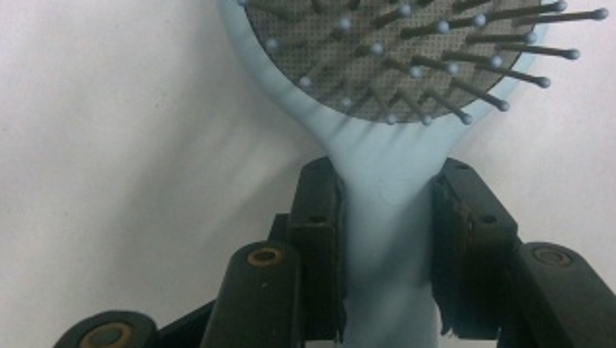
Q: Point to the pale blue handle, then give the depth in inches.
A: (389,264), 3.3 in
